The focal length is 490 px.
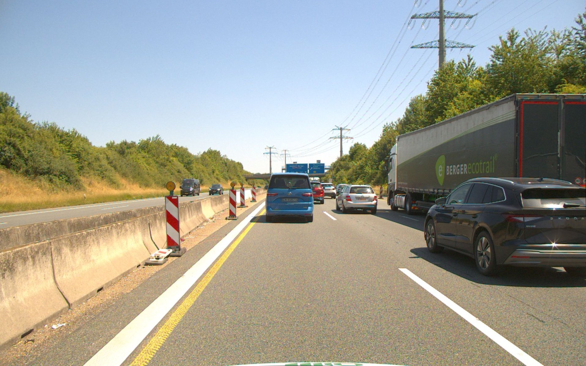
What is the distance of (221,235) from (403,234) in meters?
5.42

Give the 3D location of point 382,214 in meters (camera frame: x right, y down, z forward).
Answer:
(4.13, 1.62, 24.00)

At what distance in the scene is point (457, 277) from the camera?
26.6 feet

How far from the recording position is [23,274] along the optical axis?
5040 mm

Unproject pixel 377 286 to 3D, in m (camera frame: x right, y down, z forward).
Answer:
(1.19, 1.51, 7.32)

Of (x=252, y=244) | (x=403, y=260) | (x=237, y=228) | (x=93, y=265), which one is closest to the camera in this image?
(x=93, y=265)

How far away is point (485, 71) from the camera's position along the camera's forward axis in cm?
5426

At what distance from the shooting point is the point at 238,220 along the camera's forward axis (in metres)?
19.9

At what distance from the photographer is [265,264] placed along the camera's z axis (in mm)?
9265

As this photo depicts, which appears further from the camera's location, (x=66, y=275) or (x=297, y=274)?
(x=297, y=274)

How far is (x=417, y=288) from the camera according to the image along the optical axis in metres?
7.24

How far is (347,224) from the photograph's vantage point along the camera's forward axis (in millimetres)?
18082

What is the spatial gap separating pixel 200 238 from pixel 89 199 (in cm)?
4244

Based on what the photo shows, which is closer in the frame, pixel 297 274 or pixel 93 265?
pixel 93 265

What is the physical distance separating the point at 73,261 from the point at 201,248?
5276 millimetres

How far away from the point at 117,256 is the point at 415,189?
1780 cm

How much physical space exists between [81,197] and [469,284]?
49294 mm

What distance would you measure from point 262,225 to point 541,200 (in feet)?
37.8

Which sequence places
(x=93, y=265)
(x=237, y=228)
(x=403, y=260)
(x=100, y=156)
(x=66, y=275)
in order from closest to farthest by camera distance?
(x=66, y=275) < (x=93, y=265) < (x=403, y=260) < (x=237, y=228) < (x=100, y=156)

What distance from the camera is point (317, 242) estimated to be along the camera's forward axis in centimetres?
1287

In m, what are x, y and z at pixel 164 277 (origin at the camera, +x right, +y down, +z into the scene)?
(-2.12, 1.48, 7.86)

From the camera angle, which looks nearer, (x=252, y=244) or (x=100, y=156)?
(x=252, y=244)

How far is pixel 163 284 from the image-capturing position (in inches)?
288
